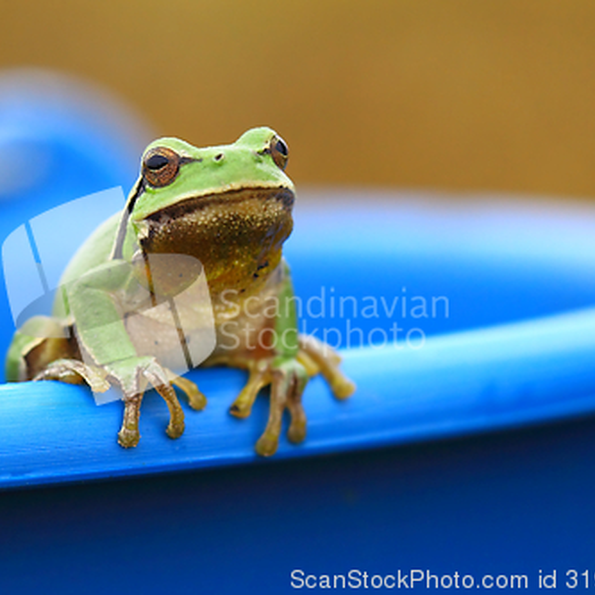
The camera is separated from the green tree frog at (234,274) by 98 millimetres.
